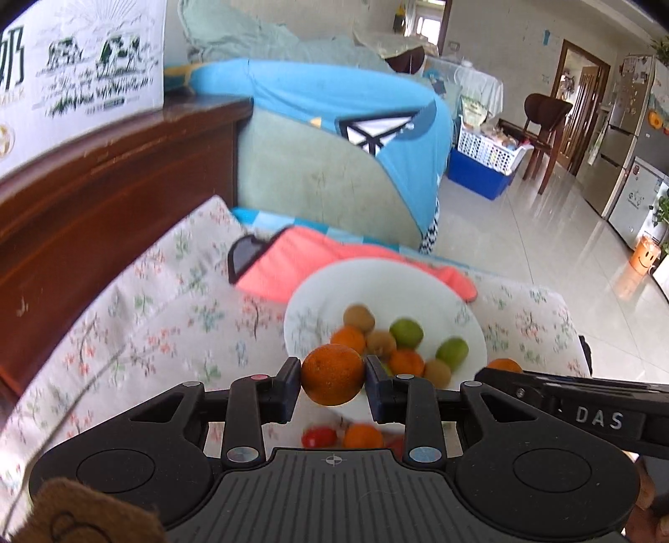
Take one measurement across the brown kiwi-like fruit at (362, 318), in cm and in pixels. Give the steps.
Real span: about 3.1 cm
Edges: (345, 311), (375, 324)
Span in pixels = sqrt((375 - 345)^2 + (324 - 311)^2) = 33 px
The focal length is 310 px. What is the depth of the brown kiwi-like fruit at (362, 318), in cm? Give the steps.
Depth = focal length * real span / span in pixels = 310 * 3.1 / 33 = 29.1 cm
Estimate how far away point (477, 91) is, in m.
1.808
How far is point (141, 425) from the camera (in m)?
0.063
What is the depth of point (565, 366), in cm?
30.8
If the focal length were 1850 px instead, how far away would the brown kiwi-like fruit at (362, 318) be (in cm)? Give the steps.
Depth = focal length * real span / span in pixels = 1850 * 3.1 / 33 = 173.8 cm
